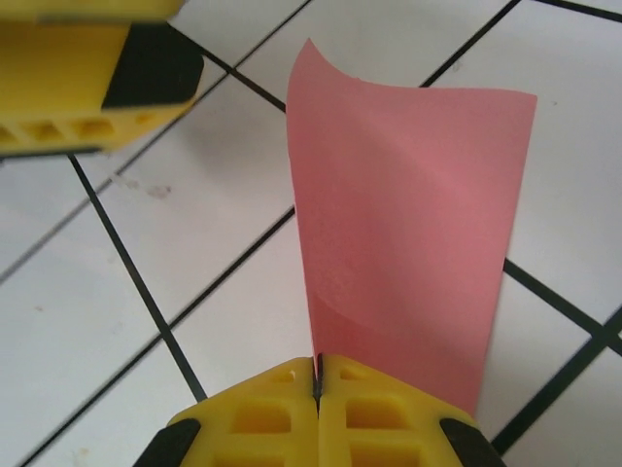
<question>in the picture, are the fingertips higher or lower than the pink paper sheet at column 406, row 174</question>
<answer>In the picture, the fingertips appear lower than the pink paper sheet at column 406, row 174.</answer>
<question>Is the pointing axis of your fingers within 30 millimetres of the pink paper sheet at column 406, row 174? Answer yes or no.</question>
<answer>no</answer>
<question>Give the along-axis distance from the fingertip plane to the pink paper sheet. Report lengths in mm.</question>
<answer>In the gripper's forward direction, the gap from the tips to the pink paper sheet measures 67 millimetres.</answer>
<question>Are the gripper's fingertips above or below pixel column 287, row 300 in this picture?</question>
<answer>The gripper's fingertips appear below pixel column 287, row 300 in the picture.</answer>
